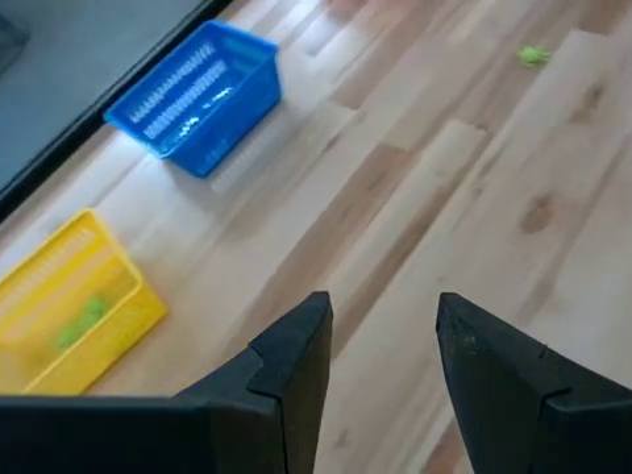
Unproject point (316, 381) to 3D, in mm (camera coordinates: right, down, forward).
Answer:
(0, 27, 80)

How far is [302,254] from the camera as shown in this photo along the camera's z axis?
35.8 cm

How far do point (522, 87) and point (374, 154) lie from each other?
0.15m

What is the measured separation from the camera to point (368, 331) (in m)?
0.31

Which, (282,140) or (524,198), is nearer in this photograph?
(524,198)

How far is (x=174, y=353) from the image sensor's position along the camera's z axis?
350 mm

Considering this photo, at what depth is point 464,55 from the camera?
40.9 cm

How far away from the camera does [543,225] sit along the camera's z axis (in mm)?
304

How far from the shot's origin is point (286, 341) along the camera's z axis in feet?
0.25

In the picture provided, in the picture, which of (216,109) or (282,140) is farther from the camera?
(282,140)

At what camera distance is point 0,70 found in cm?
260.8

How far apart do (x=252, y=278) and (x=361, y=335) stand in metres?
0.11

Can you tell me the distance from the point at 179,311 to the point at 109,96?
0.30 meters

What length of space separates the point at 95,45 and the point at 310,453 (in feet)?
9.43

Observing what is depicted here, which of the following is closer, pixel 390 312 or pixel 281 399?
pixel 281 399

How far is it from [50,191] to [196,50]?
8.95 inches

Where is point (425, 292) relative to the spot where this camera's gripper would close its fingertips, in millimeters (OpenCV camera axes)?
(62, 21, 200)

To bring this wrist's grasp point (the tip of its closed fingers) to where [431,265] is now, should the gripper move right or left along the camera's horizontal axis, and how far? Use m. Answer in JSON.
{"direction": "right", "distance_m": 0.069}

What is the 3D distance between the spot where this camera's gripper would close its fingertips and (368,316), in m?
0.21

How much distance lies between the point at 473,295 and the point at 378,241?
0.09m

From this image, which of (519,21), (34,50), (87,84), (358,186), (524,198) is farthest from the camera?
(34,50)

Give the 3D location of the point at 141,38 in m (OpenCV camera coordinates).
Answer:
(-0.920, -1.052, 2.336)

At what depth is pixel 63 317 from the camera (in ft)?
1.30

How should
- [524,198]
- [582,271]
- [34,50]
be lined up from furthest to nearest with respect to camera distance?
[34,50] > [524,198] > [582,271]

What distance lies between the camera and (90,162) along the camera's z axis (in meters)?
0.50

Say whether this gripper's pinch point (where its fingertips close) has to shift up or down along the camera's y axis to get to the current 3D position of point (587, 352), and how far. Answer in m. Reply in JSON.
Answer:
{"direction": "down", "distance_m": 0.054}

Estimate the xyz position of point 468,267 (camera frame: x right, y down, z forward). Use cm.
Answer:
(11.3, 2.3, 30.7)
